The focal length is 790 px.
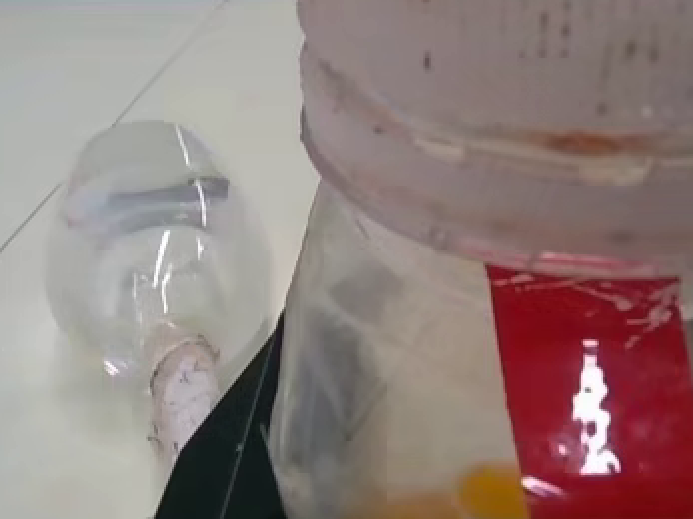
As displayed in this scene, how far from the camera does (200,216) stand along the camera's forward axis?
24.7cm

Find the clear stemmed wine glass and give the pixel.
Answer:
[154, 266]

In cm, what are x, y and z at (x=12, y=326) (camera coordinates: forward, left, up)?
(30.0, 11.9, -2.4)

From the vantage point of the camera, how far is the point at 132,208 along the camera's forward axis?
24.3 centimetres

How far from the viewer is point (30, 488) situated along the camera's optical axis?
241 millimetres

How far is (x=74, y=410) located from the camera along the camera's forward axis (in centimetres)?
26.3

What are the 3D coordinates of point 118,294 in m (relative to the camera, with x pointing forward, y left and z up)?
(0.238, 0.065, -0.010)

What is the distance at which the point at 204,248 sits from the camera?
247mm

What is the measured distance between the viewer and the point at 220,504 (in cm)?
6.5

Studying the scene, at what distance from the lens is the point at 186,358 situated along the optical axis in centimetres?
21.9

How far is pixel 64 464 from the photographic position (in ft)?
0.81
